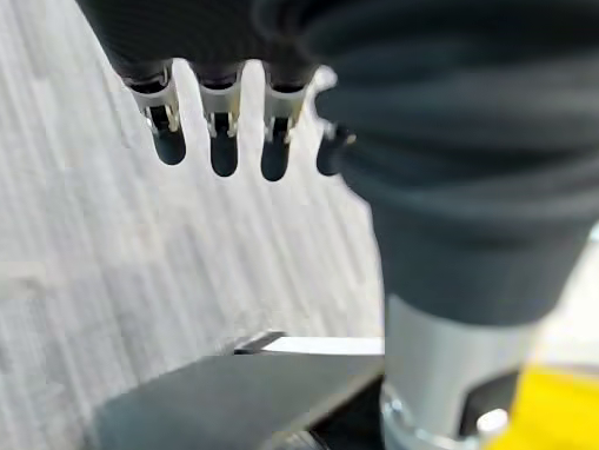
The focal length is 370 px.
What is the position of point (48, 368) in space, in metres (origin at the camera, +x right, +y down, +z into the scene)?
(-0.361, 0.207, 0.513)

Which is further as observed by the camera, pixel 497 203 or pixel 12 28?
pixel 12 28

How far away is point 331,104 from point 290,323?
786mm

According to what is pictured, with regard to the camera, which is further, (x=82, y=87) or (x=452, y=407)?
(x=82, y=87)

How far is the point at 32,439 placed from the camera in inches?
19.14

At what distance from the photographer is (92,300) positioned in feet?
1.85

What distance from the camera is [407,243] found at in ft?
0.24

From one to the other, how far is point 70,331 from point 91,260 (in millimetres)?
110

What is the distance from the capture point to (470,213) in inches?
2.55

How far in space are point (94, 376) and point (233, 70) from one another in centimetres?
58.7

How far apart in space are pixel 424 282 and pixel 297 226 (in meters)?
0.80

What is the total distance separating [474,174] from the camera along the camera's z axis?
0.204 ft

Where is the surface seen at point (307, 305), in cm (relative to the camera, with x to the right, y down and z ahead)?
(1.9, 18.8, 85.5)

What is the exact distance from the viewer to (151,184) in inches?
26.01

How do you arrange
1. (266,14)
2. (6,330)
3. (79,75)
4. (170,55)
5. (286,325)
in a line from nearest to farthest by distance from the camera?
(266,14)
(170,55)
(6,330)
(79,75)
(286,325)

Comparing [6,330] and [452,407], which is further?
[6,330]

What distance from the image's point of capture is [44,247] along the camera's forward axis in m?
0.54

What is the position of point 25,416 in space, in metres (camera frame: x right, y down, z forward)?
(-0.377, 0.264, 0.486)

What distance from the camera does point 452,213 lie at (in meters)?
0.07

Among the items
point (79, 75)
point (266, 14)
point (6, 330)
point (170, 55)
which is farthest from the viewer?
point (79, 75)

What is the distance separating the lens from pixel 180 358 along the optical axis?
64.0 centimetres

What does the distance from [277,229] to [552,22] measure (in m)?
0.79

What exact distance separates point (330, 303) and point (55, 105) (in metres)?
0.69
